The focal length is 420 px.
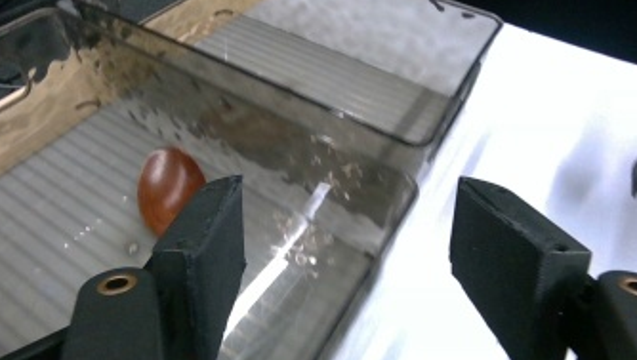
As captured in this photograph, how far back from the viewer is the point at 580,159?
312 mm

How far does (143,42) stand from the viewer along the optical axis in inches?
9.95

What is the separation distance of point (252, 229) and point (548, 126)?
0.248 m

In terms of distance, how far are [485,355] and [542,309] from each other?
0.169 metres

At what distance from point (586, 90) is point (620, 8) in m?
0.288

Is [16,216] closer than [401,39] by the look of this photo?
Yes

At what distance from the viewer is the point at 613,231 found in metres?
0.273

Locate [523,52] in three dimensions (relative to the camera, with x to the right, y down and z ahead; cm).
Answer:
(19.4, -12.1, 39.3)

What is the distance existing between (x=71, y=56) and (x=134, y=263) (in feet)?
0.513

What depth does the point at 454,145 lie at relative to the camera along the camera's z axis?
1.024 ft

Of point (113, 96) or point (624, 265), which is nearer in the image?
point (624, 265)

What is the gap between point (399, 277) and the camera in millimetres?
241

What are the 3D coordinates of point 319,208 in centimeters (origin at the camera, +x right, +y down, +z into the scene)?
(0.0, 1.8, 25.4)

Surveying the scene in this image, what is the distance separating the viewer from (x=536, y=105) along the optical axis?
346 millimetres

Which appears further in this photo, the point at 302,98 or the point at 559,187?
the point at 559,187

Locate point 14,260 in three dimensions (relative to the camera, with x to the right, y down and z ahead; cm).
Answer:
(-17.2, 4.5, 23.0)

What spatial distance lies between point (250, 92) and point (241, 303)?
0.373 feet

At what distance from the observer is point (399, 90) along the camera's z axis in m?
0.346

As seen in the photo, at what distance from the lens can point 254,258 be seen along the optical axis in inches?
9.43

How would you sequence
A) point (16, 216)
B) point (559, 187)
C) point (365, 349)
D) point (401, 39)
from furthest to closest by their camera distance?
point (401, 39) > point (559, 187) > point (16, 216) > point (365, 349)

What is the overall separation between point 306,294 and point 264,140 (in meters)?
0.089

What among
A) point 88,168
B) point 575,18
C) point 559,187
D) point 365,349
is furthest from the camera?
point 575,18

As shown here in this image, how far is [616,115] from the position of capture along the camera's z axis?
1.134ft
